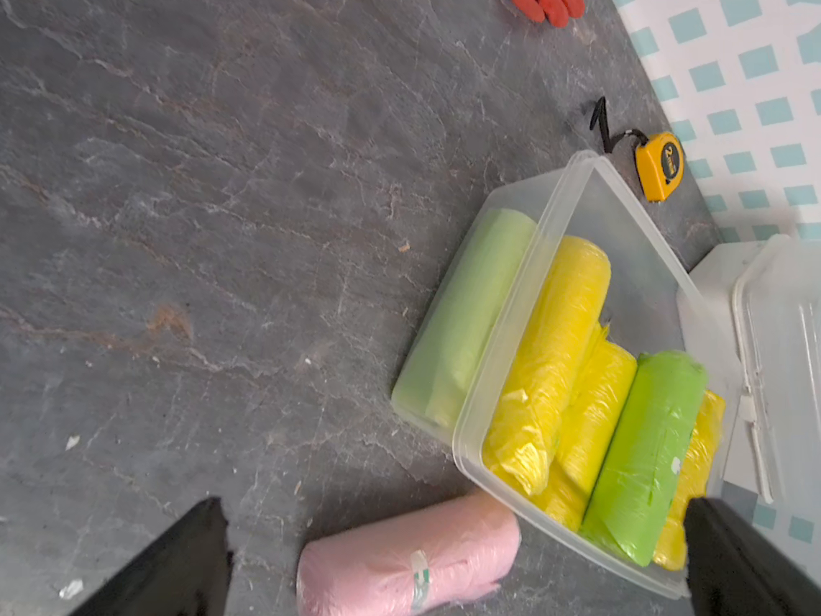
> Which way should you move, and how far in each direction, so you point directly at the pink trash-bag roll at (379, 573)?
Left 3.7 centimeters / down 16.4 centimeters.
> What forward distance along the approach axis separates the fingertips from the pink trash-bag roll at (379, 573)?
9.4 centimeters.
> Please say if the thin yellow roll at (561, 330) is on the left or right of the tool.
Right.
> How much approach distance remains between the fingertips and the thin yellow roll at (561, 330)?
16.6 centimeters.
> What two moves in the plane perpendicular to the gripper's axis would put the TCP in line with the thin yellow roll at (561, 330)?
Right 6.3 centimeters / down 7.0 centimeters.
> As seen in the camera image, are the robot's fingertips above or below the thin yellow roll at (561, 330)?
Below.
